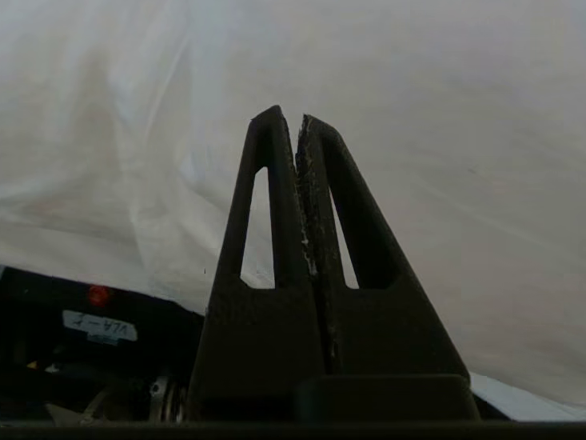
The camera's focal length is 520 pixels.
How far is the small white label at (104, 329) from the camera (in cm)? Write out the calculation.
Physical span ≈ 10.2 cm
Edge pixels: (63, 321), (137, 336)
Span in the image = √((137 - 63)² + (336 - 321)²) = 76 px
Depth = focal length · physical span / span in the image = 520 · 10.2 / 76 = 69.8 cm
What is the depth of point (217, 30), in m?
0.21
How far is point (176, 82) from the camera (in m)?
0.24
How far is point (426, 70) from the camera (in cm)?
17.9
